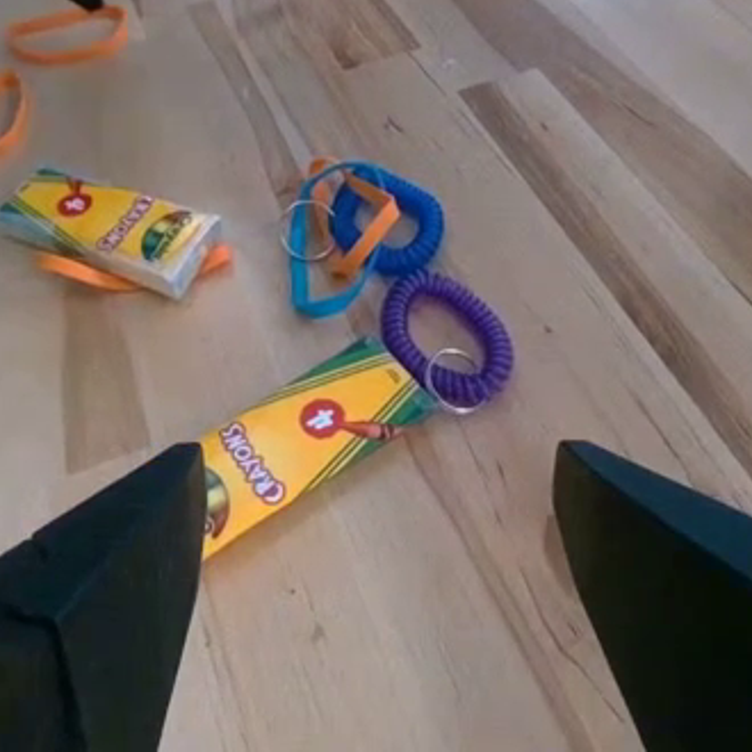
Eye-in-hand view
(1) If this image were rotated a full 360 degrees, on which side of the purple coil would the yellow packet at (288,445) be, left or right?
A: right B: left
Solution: B
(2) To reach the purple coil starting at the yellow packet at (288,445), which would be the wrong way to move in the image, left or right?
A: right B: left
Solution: B
